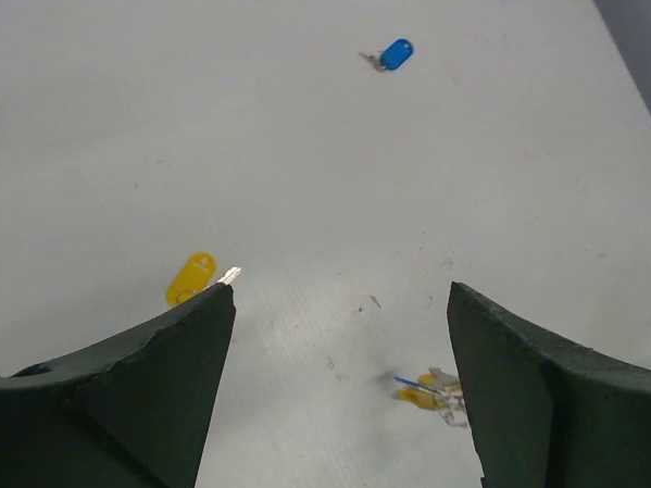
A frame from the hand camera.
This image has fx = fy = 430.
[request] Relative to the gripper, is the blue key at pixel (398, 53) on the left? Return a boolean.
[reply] false
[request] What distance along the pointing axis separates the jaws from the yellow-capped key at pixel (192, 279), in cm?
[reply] The yellow-capped key at pixel (192, 279): 10.4 centimetres.
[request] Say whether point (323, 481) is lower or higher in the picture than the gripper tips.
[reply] Point (323, 481) is lower in the picture.
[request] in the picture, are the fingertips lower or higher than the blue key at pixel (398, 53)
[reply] The fingertips are lower in the picture.
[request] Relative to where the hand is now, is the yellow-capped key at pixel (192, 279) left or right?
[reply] From what I can see, left.
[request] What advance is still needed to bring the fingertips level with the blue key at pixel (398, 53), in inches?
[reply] 13.9 inches along the approach axis.
